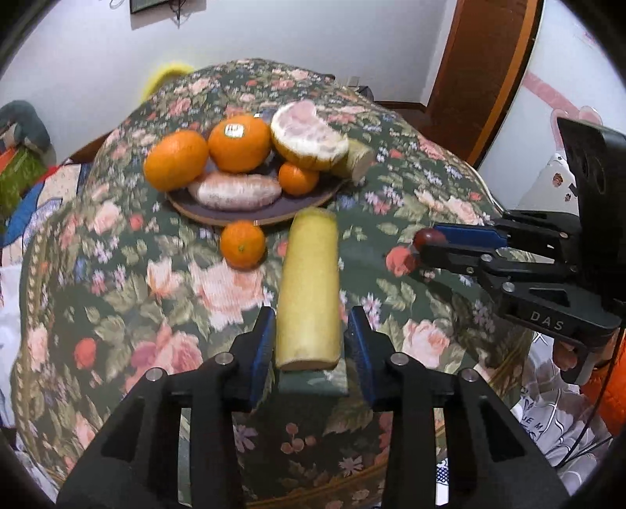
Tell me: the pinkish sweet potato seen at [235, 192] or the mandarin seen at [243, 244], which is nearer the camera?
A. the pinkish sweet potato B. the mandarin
B
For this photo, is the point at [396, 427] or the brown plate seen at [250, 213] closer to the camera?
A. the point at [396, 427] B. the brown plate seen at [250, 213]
A
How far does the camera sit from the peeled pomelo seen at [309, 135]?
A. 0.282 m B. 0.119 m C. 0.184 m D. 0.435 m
C
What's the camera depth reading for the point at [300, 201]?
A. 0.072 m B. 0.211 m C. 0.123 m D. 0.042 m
B
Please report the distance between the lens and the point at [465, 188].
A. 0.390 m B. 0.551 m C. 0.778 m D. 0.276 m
D
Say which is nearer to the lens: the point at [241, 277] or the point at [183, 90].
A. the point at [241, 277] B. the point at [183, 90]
A
